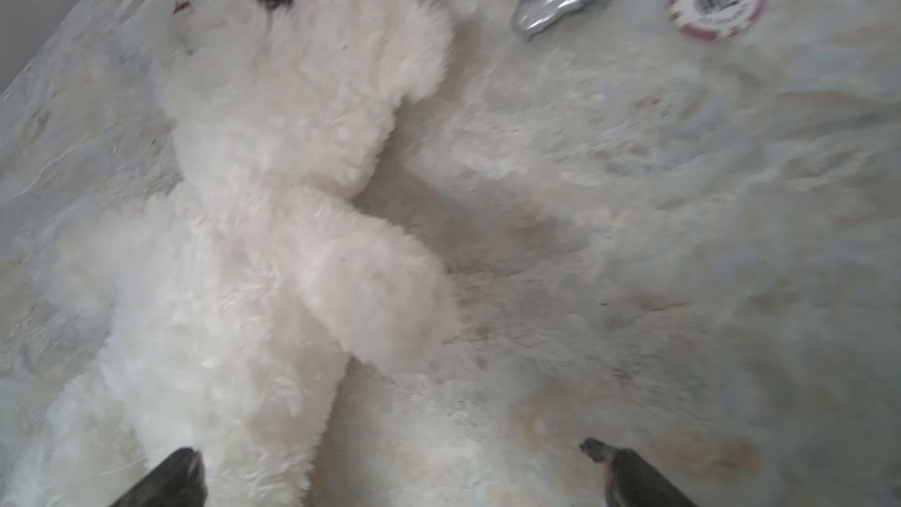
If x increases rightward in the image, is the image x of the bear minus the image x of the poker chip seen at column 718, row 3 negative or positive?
Negative
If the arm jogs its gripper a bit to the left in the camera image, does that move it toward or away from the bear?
Toward
